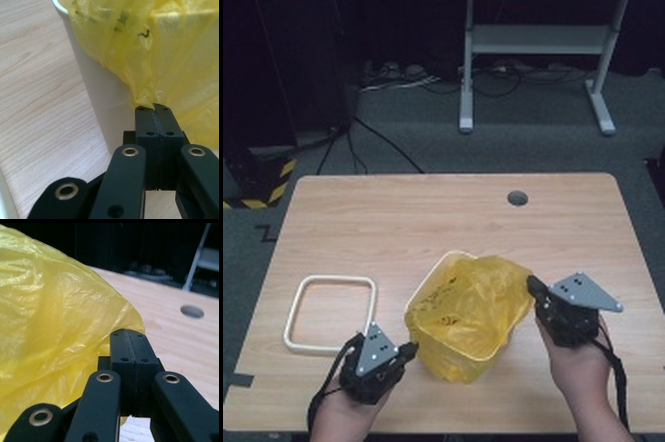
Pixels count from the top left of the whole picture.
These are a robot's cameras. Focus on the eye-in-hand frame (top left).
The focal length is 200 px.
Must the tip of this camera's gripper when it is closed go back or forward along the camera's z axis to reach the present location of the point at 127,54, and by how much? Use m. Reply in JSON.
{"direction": "back", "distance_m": 0.019}

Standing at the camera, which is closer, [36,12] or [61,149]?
[61,149]

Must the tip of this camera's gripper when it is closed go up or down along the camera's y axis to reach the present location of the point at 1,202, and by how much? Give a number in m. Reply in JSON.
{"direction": "down", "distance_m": 0.066}

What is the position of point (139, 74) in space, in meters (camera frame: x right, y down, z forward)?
(0.016, -0.018, 0.099)

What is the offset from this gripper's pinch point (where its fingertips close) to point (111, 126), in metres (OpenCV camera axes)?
(-0.020, 0.006, 0.050)

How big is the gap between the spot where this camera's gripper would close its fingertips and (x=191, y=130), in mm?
58

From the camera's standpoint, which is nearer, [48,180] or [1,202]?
[1,202]

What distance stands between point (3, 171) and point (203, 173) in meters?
0.19

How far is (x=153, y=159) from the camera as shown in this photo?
0.261 ft

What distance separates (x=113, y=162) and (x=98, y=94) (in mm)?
69

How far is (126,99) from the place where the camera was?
4.93 inches

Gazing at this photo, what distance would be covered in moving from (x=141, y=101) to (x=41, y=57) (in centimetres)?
23.6

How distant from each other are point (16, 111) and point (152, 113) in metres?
0.19

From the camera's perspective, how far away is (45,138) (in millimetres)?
217

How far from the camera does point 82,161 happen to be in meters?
0.20

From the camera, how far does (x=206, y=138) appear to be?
15.8 cm

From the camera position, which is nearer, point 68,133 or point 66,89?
point 68,133

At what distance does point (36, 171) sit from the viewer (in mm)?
195

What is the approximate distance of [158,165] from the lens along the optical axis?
80 mm

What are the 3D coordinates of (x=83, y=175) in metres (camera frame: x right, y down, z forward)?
(-0.023, 0.061, 0.186)

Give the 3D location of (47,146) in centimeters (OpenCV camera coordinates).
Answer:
(-6.2, 3.8, 21.0)

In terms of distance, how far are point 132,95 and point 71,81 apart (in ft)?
0.54

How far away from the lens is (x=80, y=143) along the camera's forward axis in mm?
208

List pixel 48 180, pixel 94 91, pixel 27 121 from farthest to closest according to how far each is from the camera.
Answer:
1. pixel 27 121
2. pixel 48 180
3. pixel 94 91

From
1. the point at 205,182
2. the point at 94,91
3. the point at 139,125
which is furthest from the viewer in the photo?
the point at 94,91

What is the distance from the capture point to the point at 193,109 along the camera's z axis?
5.29 inches

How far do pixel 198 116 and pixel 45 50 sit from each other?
256mm
